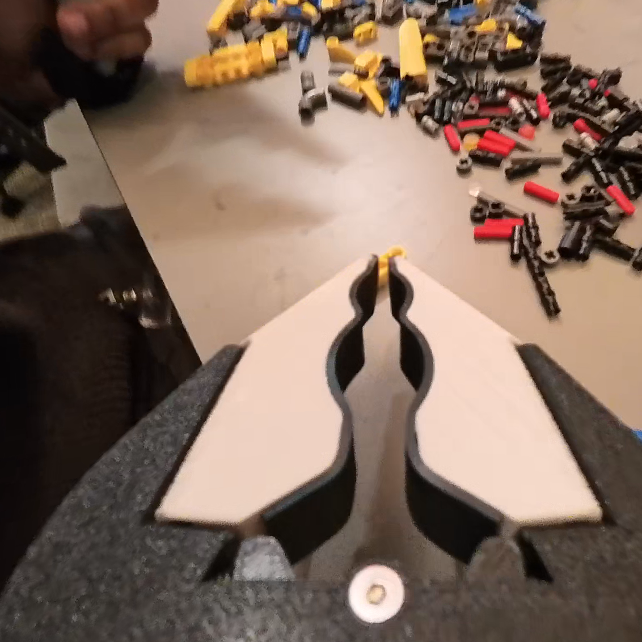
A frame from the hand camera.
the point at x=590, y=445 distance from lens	7.0 centimetres
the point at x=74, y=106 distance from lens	108.8 centimetres
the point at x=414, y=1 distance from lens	29.0 centimetres
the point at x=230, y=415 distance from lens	8.4 centimetres
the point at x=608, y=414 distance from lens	7.4 centimetres
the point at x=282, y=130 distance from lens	25.7 centimetres
